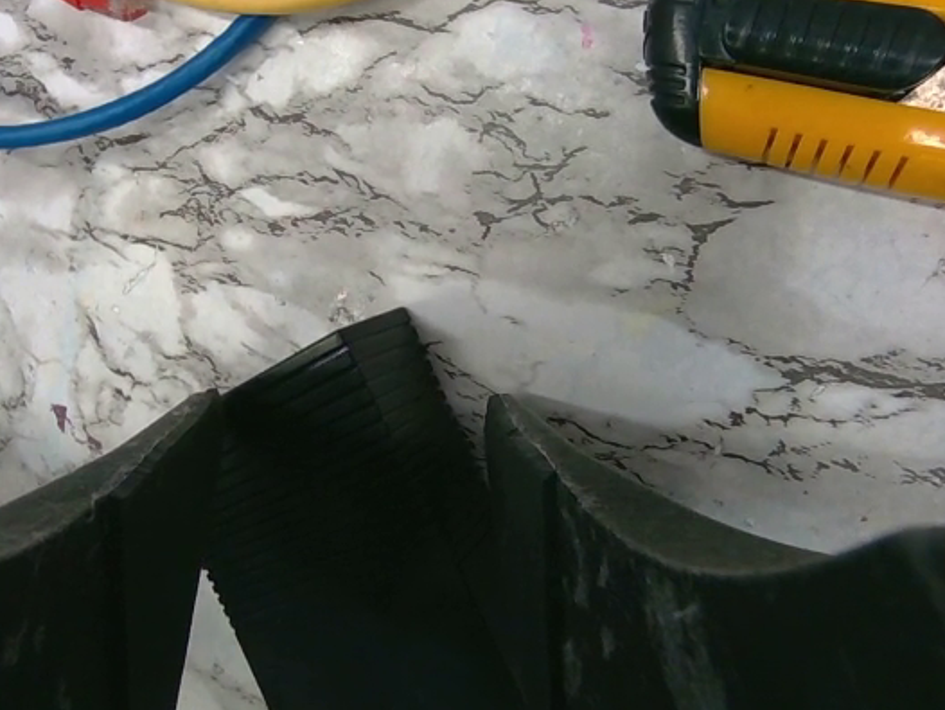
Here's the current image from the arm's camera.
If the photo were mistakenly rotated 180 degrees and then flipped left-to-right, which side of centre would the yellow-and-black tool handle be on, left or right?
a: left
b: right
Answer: b
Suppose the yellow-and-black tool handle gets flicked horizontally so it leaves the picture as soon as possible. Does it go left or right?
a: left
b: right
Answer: b
